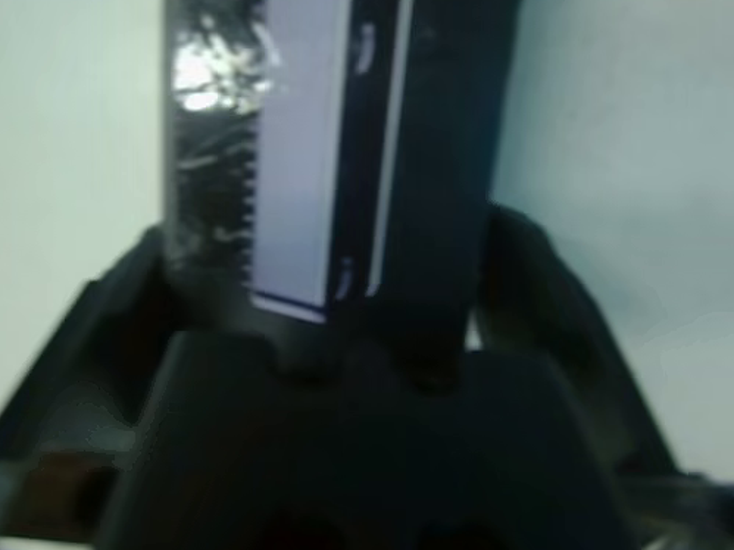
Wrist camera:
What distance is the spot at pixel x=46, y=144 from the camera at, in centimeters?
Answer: It's 10.8 centimeters away.
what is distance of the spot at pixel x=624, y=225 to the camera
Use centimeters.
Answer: It's roughly 10.7 centimeters from the lens.
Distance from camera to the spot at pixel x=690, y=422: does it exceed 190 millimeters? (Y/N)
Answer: N
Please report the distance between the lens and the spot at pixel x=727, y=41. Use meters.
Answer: Depth: 0.096 meters.
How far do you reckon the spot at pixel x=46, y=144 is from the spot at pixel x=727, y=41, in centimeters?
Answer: Close to 16.3 centimeters.
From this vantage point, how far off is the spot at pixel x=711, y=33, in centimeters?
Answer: 9.5 centimeters, roughly.
